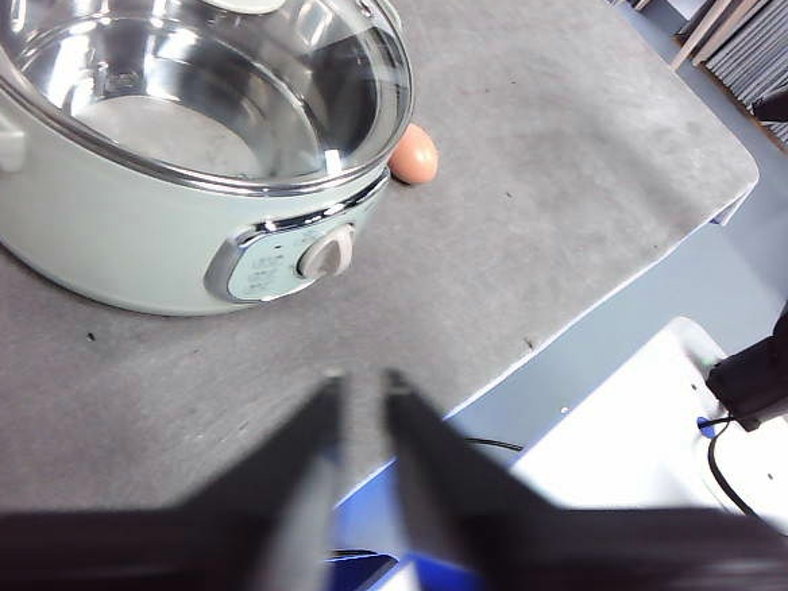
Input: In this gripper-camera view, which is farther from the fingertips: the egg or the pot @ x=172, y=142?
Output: egg
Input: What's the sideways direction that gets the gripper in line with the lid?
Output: left
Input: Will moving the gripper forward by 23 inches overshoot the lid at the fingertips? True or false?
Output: true
